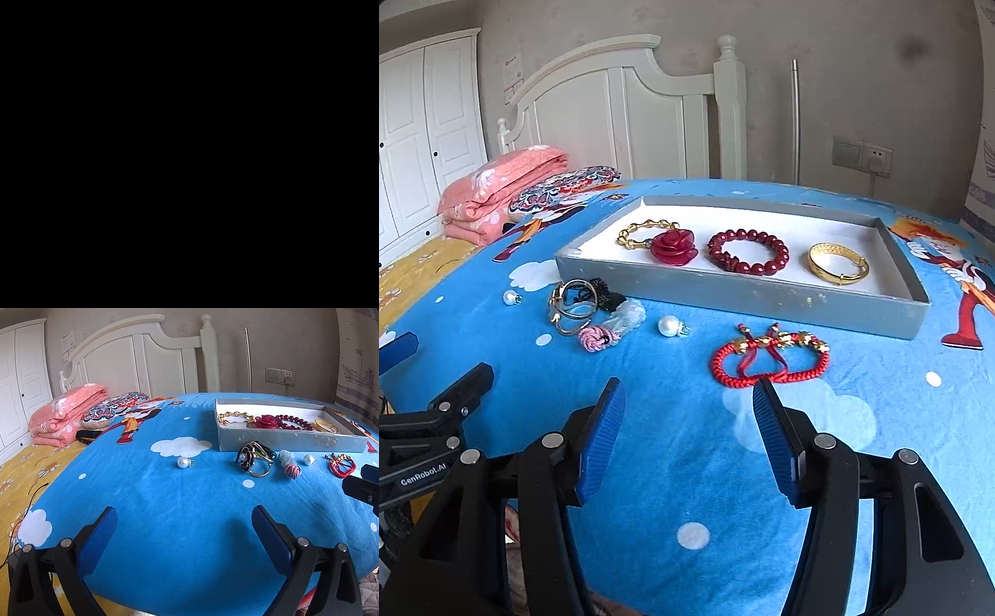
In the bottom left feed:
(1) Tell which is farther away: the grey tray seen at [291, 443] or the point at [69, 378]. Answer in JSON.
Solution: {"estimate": "point at [69, 378]"}
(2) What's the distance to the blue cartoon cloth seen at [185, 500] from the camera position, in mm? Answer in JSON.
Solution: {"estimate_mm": 152}
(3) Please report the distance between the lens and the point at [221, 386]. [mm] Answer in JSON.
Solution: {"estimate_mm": 875}
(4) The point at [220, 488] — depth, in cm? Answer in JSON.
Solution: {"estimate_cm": 16}
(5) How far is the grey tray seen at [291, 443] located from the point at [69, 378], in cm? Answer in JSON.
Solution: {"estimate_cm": 181}
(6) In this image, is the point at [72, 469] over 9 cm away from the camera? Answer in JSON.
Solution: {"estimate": true}
